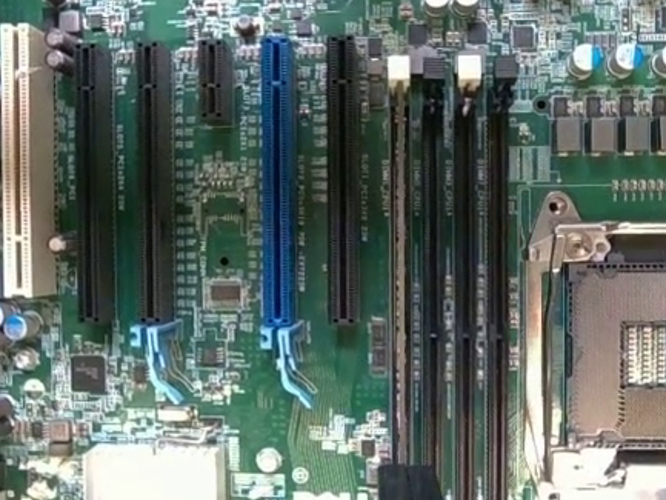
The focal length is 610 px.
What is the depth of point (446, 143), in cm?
19.4
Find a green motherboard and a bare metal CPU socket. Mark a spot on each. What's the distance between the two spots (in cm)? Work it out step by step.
Green motherboard: at (488, 133), depth ≈ 19.1 cm
Bare metal CPU socket: at (648, 325), depth ≈ 19.1 cm
Difference across the image ≈ 7.9 cm
Depth difference = 19.1 - 19.1 = 0.0 cm
Distance = √(difference across the image² + depth difference²) = √(7.9² + 0.0²) = 7.9 cm
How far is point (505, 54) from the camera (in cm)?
17.5
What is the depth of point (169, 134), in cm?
19.8
